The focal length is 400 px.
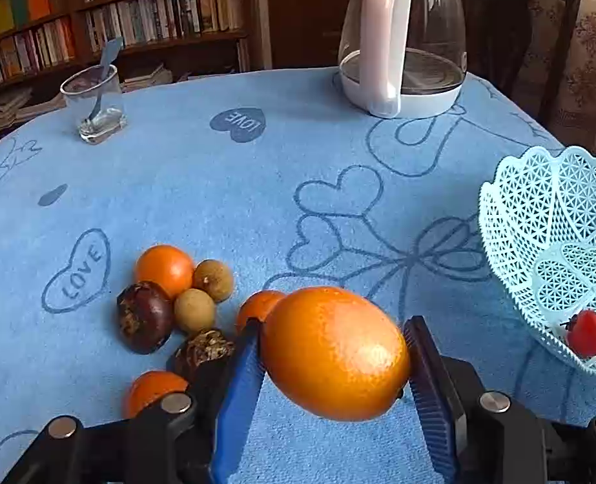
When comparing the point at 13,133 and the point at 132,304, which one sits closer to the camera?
the point at 132,304

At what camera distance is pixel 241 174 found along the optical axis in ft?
1.15

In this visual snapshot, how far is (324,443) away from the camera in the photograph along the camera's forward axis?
0.611 ft

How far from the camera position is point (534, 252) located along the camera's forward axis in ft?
0.86

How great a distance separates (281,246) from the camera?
0.29 metres

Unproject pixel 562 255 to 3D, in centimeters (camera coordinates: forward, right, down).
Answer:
(25.6, 20.1, 1.3)

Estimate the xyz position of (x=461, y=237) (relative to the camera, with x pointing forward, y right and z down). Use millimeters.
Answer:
(281, 122, -3)

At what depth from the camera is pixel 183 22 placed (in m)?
1.47

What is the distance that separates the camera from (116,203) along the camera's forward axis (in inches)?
13.06

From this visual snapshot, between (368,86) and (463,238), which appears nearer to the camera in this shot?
(463,238)

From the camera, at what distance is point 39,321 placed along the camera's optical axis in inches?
9.62

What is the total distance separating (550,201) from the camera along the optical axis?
272 mm

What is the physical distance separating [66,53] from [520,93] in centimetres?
192.9

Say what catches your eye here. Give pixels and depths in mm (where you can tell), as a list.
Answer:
- pale blue lattice basket [553,200]: 272 mm
- counter [223,187]: 337 mm
- tumbler [94,103]: 397 mm
- large orange [336,353]: 98 mm
- glass kettle [404,26]

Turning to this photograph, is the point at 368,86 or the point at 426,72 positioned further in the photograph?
the point at 426,72

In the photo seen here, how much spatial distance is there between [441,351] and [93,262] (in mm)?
258

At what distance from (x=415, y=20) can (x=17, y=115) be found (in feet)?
7.03

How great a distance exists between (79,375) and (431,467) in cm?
21.2
